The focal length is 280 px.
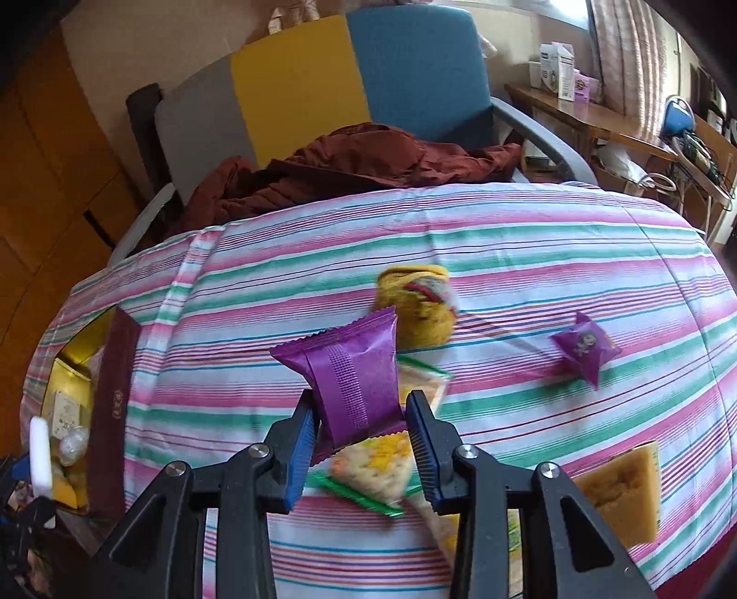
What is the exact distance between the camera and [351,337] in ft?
0.378

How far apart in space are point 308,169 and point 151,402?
413mm

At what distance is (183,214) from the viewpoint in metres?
0.511

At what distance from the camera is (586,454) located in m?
0.139

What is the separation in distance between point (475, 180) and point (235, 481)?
0.493 metres

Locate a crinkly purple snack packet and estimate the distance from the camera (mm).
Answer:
[350, 373], 109 mm

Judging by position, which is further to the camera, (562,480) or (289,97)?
(289,97)

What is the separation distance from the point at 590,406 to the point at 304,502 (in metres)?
0.223

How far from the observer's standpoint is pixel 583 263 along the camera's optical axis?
226mm

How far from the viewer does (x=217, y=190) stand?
19.13 inches

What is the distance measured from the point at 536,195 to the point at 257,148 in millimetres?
808

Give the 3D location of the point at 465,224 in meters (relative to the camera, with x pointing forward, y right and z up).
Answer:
(0.288, 0.115, 0.109)

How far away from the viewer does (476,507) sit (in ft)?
0.175

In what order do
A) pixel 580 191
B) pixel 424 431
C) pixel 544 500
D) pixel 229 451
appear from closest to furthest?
pixel 544 500 < pixel 424 431 < pixel 229 451 < pixel 580 191

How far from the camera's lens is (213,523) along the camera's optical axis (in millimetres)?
159

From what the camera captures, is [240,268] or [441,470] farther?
[240,268]

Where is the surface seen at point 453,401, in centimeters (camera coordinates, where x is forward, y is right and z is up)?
(19.0, 6.6, -5.6)

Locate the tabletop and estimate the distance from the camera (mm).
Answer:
[529,258], 245 mm

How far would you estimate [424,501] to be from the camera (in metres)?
0.142
